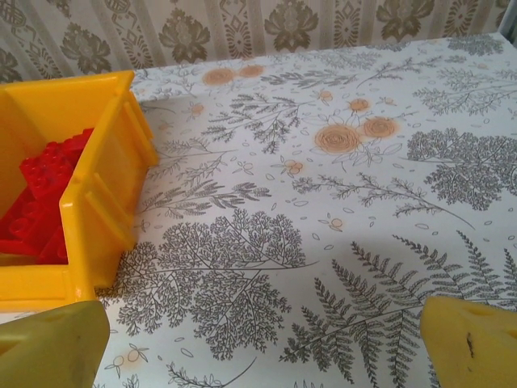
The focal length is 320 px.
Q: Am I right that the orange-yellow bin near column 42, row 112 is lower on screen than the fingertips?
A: no
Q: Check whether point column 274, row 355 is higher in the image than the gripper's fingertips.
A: no
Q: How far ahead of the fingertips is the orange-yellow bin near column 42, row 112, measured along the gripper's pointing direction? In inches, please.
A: 8.4 inches
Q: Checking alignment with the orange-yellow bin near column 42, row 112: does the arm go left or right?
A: left
